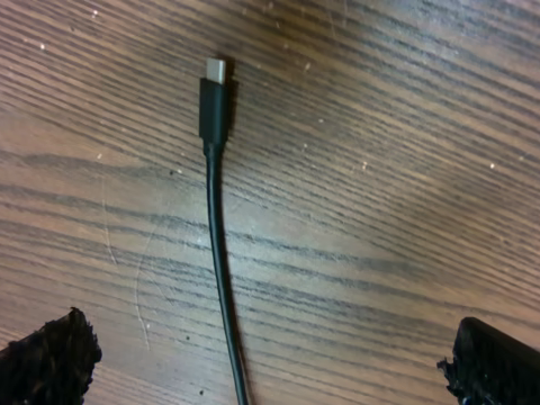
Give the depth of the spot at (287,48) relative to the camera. I'd estimate 11.8cm.
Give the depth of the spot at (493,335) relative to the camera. I'd estimate 7.9cm.
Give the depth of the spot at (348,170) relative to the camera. I'd estimate 13.1cm.
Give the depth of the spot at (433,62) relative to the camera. I'd estimate 11.3cm.
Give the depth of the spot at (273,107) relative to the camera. I'd estimate 12.6cm.
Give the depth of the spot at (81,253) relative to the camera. I'd estimate 16.5cm.
